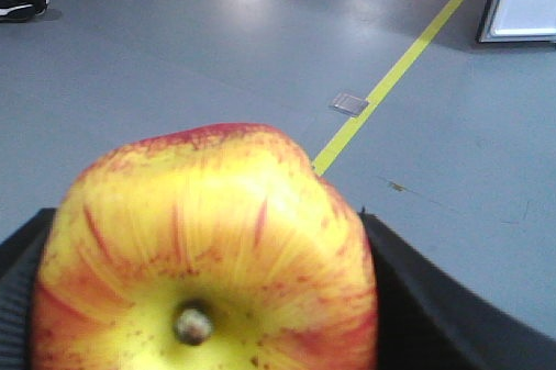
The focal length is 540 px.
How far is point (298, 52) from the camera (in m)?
2.393
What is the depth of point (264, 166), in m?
0.094
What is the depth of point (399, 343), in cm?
8.8
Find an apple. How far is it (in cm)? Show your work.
Pixel: (206, 276)
Opposite edges: (42, 259), (371, 259)
Apparent size = 371 - 42 = 329 px
Physical size ≈ 5.8 cm
Depth = focal length × physical size / apparent size = 540 × 5.8 / 329 = 9.5 cm
